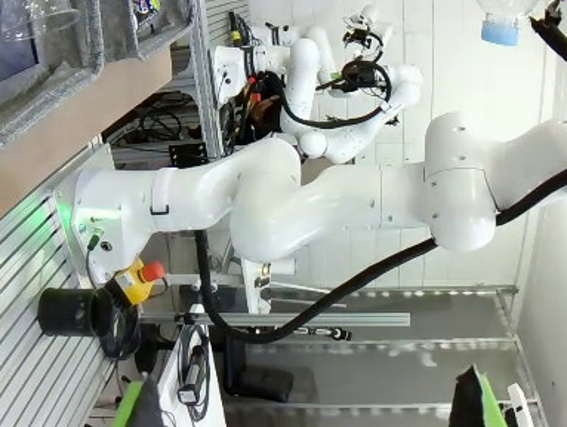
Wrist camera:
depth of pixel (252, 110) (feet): 7.9
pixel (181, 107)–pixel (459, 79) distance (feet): 6.7
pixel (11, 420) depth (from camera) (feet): 2.2
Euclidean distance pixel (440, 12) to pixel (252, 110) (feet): 5.8
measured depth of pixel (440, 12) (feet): 11.0
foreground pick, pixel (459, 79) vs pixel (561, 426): pixel (561, 426)
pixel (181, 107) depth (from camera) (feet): 8.1
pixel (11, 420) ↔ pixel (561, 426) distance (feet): 10.8
